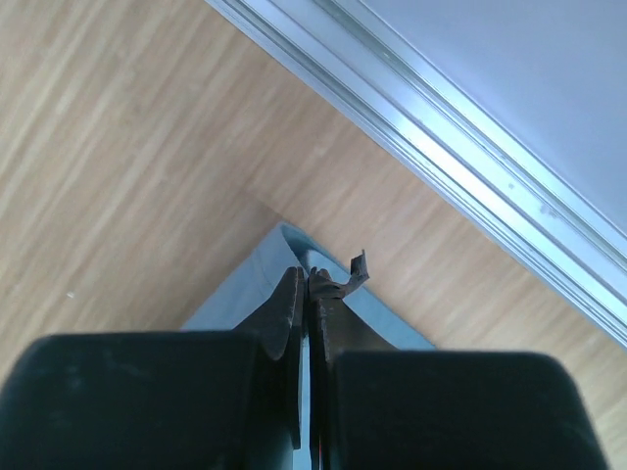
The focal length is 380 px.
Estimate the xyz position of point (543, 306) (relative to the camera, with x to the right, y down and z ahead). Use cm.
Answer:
(13.7, 4.3, 22.8)

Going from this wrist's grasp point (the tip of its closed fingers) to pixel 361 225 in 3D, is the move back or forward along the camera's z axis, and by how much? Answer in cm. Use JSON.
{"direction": "forward", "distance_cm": 6.9}

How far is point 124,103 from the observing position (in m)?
0.21

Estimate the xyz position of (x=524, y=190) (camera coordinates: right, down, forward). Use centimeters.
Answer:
(12.0, -2.5, 21.8)

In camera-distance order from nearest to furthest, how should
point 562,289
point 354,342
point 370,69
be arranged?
1. point 354,342
2. point 370,69
3. point 562,289

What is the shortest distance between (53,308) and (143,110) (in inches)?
5.28

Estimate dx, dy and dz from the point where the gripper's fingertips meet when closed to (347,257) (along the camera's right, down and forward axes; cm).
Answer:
(2.1, -0.5, 7.3)

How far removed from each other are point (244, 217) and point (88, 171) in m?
0.09

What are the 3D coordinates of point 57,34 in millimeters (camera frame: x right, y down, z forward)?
(-136, -105, 200)

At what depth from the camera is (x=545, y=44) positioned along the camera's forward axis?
202 mm

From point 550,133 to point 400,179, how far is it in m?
0.09

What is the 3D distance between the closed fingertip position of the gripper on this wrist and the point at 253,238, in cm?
8.0

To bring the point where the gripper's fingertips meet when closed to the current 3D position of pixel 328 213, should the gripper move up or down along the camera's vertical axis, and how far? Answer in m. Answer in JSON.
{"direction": "up", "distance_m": 0.030}

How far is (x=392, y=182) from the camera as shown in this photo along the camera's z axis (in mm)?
213

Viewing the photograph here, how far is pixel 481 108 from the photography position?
0.21 m

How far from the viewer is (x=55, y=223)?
221mm

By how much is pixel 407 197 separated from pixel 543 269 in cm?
9.5

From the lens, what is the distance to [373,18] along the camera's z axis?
0.20 metres

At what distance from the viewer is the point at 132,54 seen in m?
0.20

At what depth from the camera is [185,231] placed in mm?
221

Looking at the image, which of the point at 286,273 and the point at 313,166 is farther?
the point at 313,166

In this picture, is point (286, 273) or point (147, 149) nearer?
point (286, 273)

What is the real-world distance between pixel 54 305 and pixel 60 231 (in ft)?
0.16

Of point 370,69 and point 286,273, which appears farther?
point 370,69

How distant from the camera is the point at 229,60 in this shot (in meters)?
0.20

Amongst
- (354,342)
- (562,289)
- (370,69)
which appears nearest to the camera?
(354,342)

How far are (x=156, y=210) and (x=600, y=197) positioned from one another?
0.839ft
